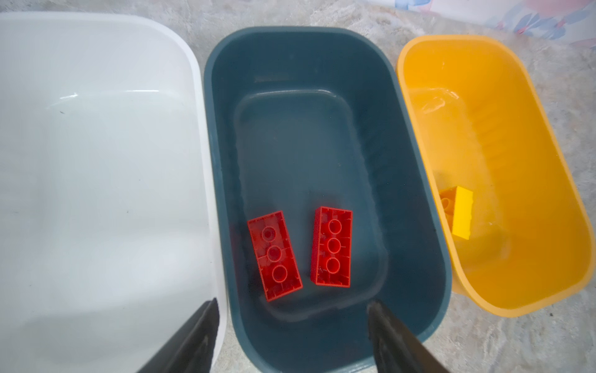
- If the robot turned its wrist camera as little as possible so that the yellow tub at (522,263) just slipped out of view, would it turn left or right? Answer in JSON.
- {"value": "left"}
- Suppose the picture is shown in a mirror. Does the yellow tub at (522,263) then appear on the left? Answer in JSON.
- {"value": "yes"}
